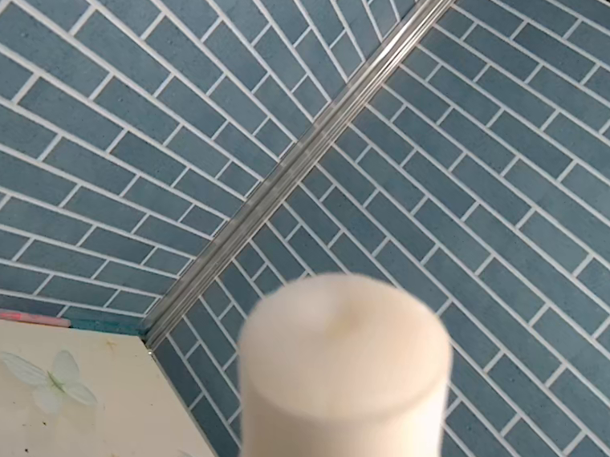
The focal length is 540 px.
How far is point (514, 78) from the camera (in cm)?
79.7
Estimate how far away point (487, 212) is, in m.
0.760
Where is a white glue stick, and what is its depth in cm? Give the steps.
Position in the image: (342, 345)
Opposite edges: (241, 454), (439, 454)
Apparent span = 439 − 241 = 198 px
True span ≈ 2.2 cm
Depth = focal length × true span / apparent span = 540 × 2.2 / 198 = 6.0 cm
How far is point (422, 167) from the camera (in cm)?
81.1
